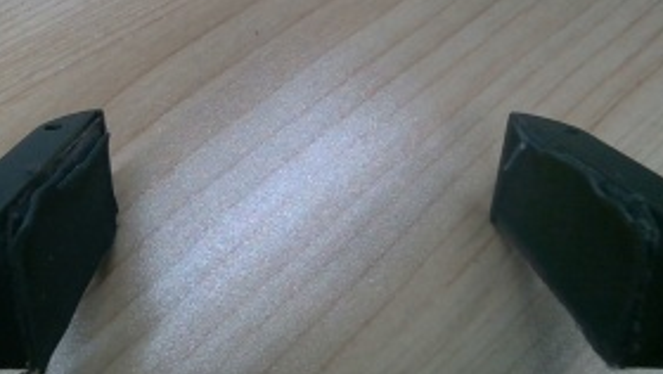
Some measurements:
Of the spot at pixel (406, 27) and the spot at pixel (48, 285), the one nearer the lens is the spot at pixel (48, 285).
The spot at pixel (223, 155) sits 108 millimeters from the camera.
Of the spot at pixel (221, 356) and the spot at pixel (20, 195), nearest the camera position is the spot at pixel (20, 195).
As the crow flies, the spot at pixel (242, 140) to the spot at pixel (406, 27) is 50 millimeters.
From the lens, the spot at pixel (496, 57) is about 126 millimeters away.
The spot at pixel (242, 140) sits 110 millimeters from the camera.
In the real scene, the spot at pixel (48, 285) and the spot at pixel (496, 57) are separated by 107 millimeters, point to point.
The real-world distance between the spot at pixel (223, 155) and the spot at pixel (20, 195) is approximately 50 millimeters.
